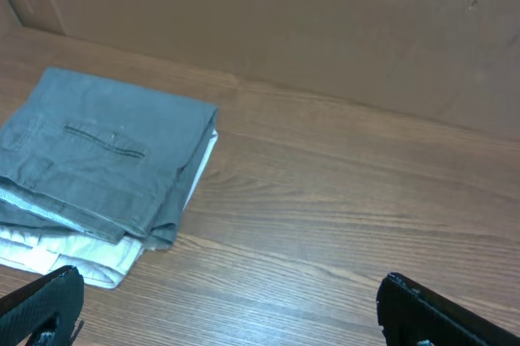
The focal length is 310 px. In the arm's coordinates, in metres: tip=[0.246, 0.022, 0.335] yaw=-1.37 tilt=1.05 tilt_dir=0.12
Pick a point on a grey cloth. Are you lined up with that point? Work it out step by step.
Grey cloth: pixel (85, 168)
Where the gripper would land, going straight down: below the picture
Gap right in the picture ≈ -0.161 m
Gap up in the picture ≈ 0.211 m
Picture right, in the arm's axes = (cos(yaw), sin(yaw)) = (cos(-1.37), sin(-1.37)) = (0.199, -0.980)
Picture up, in the arm's axes = (-sin(yaw), cos(yaw)) = (0.980, 0.199)
Move = gap right * picture right + gap up * picture up = -0.161 * (0.199, -0.980) + 0.211 * (0.980, 0.199) = (0.175, 0.200) m
Target = tip + move = (0.246, 0.022) + (0.175, 0.200) = (0.421, 0.222) m
Length of the move = sqrt(0.175^2 + 0.200^2) = 0.266 m
Lined up (within 0.02 m)? 0.266 >= 0.02, so no
